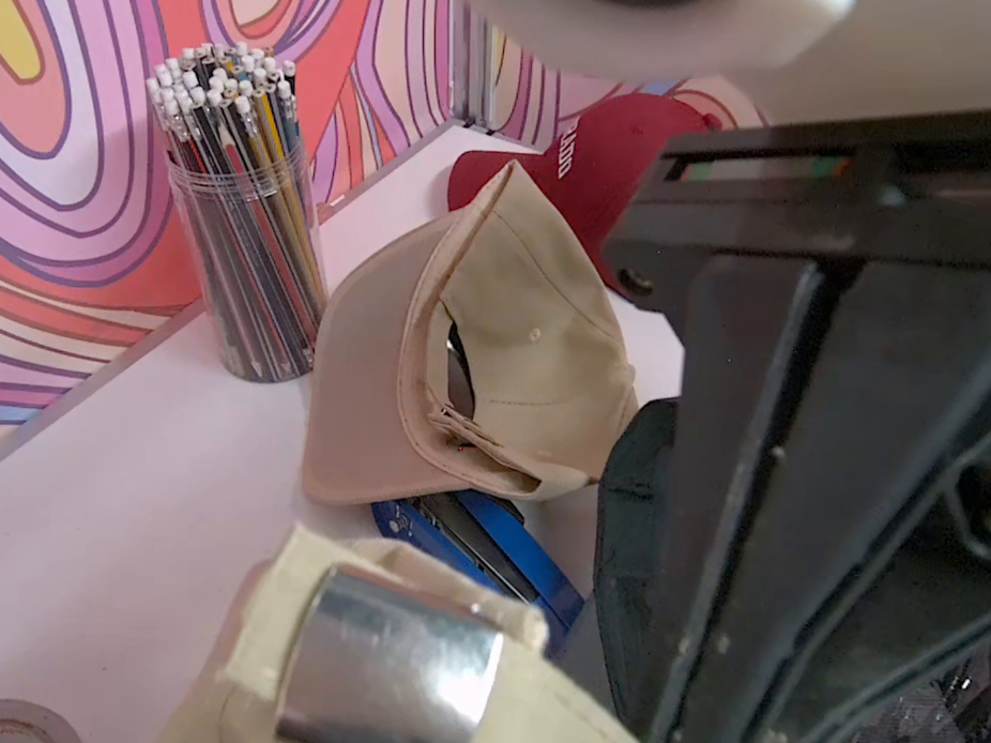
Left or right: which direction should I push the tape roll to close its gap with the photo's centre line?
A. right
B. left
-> A
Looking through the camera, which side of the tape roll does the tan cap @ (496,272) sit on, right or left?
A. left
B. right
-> B
